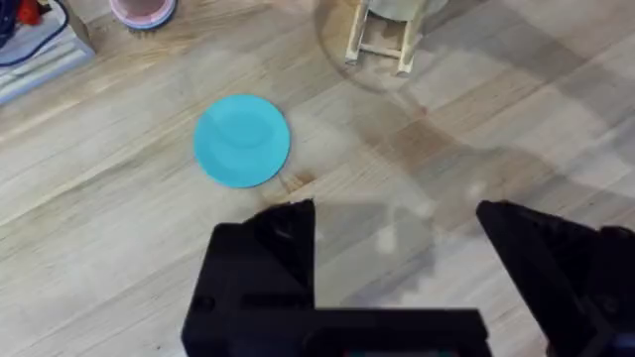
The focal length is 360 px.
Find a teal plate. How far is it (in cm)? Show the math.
Pixel: (242, 141)
Edge pixels: (193, 141), (290, 141)
Apparent span = 290 - 193 = 97 px
Actual span ≈ 11.5 cm
Depth = focal length × actual span / apparent span = 360 × 11.5 / 97 = 42.7 cm
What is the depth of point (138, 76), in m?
0.450
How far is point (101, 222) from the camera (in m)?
0.422
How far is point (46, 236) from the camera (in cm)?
41.8
